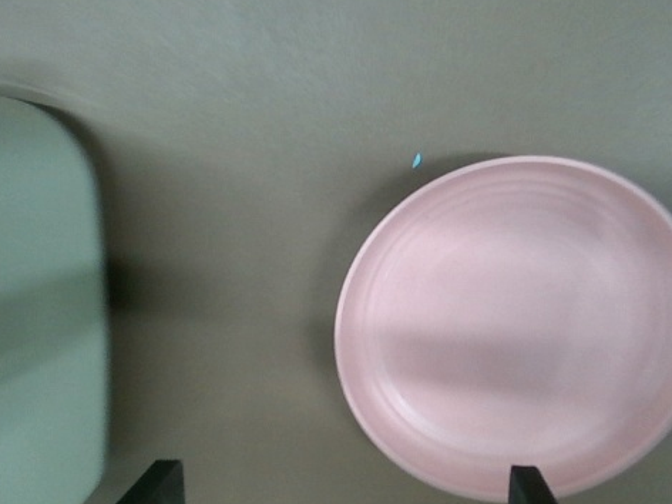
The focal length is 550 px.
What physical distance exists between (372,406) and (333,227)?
4.21 inches

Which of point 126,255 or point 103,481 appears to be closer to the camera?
point 126,255

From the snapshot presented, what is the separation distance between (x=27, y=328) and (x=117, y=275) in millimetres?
83

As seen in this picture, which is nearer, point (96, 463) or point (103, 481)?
point (96, 463)

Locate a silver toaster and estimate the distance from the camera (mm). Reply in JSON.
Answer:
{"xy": [2, 323], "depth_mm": 234}

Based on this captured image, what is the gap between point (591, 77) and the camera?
0.276 metres

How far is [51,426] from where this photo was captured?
0.277m

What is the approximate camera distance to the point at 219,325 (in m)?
0.331

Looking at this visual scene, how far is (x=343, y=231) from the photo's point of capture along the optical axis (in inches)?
12.18

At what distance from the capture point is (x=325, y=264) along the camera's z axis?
12.41 inches

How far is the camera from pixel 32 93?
1.018 ft

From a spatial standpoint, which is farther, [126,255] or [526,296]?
[126,255]

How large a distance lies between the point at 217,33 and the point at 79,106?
0.085m

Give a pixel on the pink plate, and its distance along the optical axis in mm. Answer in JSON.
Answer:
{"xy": [521, 326], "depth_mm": 309}

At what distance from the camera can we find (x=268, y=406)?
13.38 inches

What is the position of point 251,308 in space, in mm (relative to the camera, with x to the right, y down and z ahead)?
(-49, 33, 326)

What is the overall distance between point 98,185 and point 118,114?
4.1cm

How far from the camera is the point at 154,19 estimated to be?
0.294 m

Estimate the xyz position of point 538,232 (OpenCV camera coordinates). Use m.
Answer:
(0.111, -0.010, 0.295)
